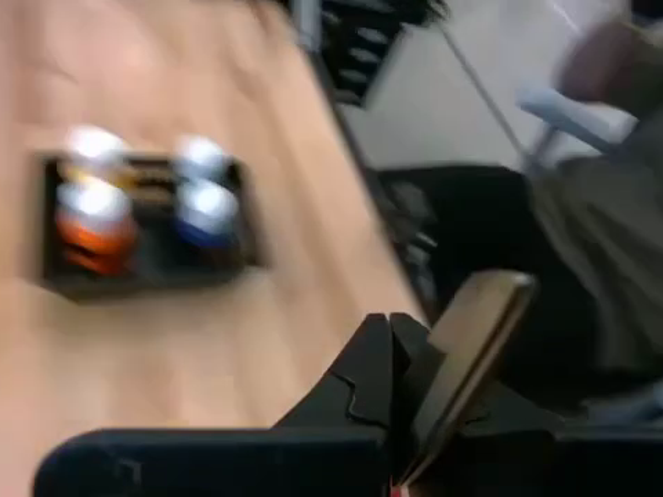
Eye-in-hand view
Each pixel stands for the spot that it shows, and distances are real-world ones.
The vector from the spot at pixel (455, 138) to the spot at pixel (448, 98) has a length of 11.6 inches.
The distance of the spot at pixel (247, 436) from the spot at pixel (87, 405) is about 12.8 inches.
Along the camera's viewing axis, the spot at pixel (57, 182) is 13.3 inches out.
